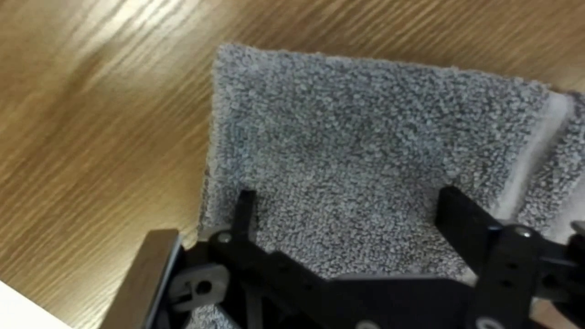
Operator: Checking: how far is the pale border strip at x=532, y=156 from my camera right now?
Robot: About 6.0in.
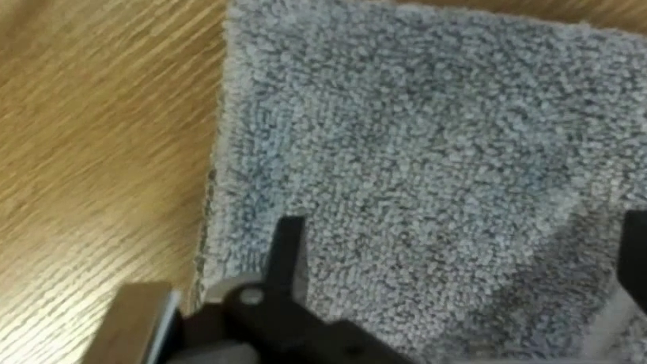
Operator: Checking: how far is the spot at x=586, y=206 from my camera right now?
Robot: About 6.7in.
